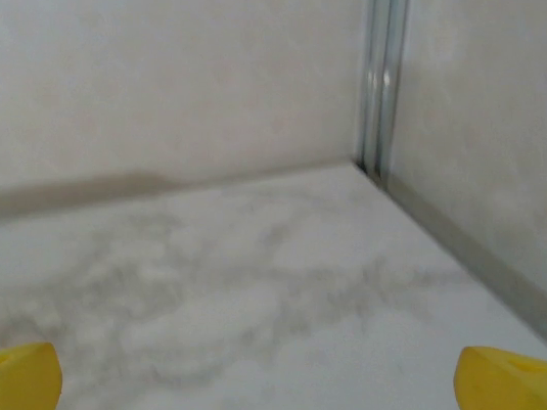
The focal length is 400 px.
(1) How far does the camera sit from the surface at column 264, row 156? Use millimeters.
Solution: 510mm.
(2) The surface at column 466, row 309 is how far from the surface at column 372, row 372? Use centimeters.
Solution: 9.8cm.
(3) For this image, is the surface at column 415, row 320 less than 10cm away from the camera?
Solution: No.
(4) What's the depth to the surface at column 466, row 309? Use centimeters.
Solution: 30.8cm.
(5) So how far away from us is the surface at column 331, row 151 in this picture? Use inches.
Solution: 21.0in.
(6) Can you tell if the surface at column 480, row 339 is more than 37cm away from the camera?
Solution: No.
